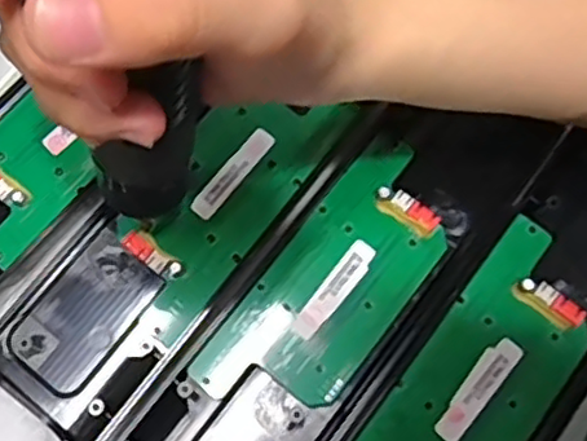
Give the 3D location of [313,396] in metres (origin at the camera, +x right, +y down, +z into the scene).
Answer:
(0.007, 0.071, 0.318)

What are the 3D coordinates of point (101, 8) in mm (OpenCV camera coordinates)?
(-37, -41, 142)

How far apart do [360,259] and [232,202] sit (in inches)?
2.40

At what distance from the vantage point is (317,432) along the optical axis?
1.061 feet

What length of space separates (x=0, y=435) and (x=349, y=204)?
0.18m

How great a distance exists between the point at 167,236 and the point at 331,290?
0.07m

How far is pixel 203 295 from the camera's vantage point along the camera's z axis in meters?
0.33

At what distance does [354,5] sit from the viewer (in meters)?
0.21

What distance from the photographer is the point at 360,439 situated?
31.4cm

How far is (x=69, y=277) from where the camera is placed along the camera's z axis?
0.33m

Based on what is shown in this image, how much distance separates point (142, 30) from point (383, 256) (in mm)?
209

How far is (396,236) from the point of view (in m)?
0.34

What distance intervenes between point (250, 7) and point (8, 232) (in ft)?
0.69

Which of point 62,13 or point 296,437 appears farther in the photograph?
point 296,437

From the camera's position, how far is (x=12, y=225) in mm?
328

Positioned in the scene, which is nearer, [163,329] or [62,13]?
[62,13]

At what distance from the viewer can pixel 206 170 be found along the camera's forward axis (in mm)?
340

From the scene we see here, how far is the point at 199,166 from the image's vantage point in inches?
13.35

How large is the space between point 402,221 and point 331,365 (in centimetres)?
6.9

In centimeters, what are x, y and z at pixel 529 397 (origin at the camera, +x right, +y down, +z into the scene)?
(9.5, 7.2, 32.7)
